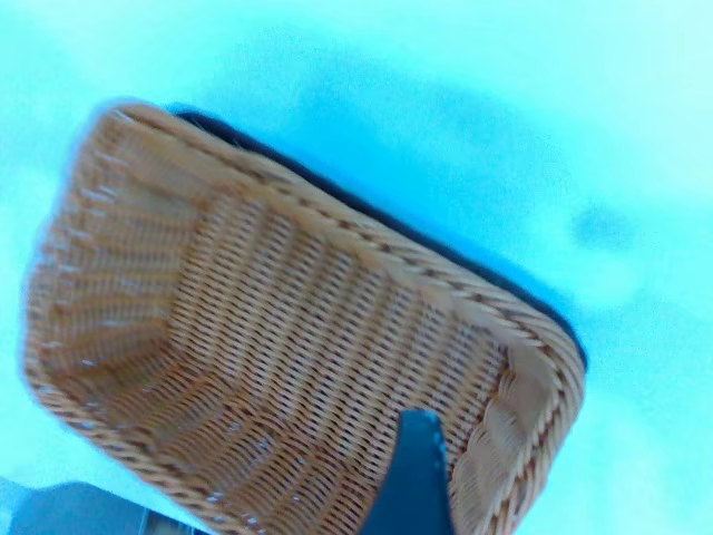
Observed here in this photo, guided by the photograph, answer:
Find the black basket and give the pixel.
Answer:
[234,134]

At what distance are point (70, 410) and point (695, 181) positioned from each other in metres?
0.410

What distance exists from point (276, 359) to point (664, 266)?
264mm

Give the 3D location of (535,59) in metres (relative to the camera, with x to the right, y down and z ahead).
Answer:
(0.119, -0.138, 0.439)

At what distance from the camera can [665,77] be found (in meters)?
0.418

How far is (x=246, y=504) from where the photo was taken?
421mm

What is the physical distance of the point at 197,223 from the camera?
475mm

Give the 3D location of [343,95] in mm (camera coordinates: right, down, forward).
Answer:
(-5, -125, 476)

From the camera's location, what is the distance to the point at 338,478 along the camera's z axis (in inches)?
18.37

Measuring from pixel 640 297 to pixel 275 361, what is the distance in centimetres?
24.8

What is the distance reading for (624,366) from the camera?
0.441 m

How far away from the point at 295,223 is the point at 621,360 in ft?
0.761

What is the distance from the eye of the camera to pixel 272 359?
0.486 meters

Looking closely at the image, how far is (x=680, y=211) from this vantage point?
0.424 m

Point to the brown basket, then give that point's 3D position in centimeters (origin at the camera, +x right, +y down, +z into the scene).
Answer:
[280, 357], at (-5.0, 6.0, 48.4)

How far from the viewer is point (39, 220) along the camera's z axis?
0.564m
